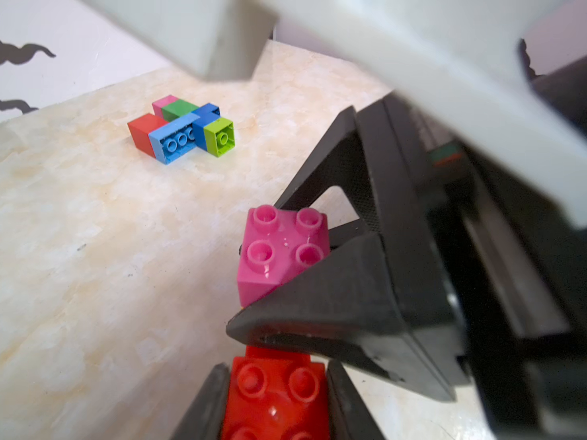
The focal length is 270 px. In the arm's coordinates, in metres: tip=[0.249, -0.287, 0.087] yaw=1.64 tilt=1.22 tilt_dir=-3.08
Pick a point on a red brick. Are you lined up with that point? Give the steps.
Red brick: pixel (272, 414)
Where the gripper would land if lowered vertically: (273, 380)
Gap right in the image ≈ -0.001 m
Gap up in the image ≈ -0.012 m
Image right, in the arm's axes = (cos(yaw), sin(yaw)) = (cos(1.64), sin(1.64)) = (-0.069, 0.998)
Image up, in the arm's axes = (-sin(yaw), cos(yaw)) = (-0.998, -0.069)
Move = gap right × image right + gap up × image up = -0.001 × (-0.069, 0.998) + (-0.012) × (-0.998, -0.069) = (0.012, 0.000) m
Goal = tip + move = (0.249, -0.287) + (0.012, 0.000) = (0.261, -0.287) m
Distance to move = √(0.012² + 0.000²) = 0.012 m
Lined up (within 0.02 m)? 0.012 < 0.02, so yes
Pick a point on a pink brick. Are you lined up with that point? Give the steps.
Pink brick: pixel (280, 251)
Where the gripper would land if lowered vertically: (273, 380)
Gap right in the image ≈ 0.001 m
Gap up in the image ≈ 0.030 m
Image right, in the arm's axes = (cos(yaw), sin(yaw)) = (cos(1.64), sin(1.64)) = (-0.069, 0.998)
Image up, in the arm's axes = (-sin(yaw), cos(yaw)) = (-0.998, -0.069)
Move = gap right × image right + gap up × image up = 0.001 × (-0.069, 0.998) + 0.030 × (-0.998, -0.069) = (-0.030, -0.001) m
Goal = tip + move = (0.249, -0.287) + (-0.030, -0.001) = (0.219, -0.288) m
Distance to move = √((-0.030)² + (-0.001)²) = 0.030 m
Lined up (within 0.02 m)? 0.030 ≥ 0.02, so no
